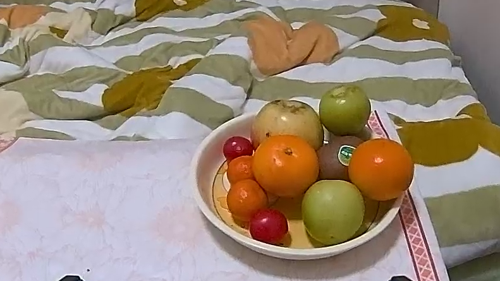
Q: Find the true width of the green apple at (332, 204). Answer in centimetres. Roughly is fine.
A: ~5 centimetres
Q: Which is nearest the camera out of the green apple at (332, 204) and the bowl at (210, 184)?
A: the green apple
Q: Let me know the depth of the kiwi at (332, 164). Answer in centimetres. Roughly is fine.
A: ~43 centimetres
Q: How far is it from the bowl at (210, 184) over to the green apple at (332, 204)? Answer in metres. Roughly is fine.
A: ~0.13 metres
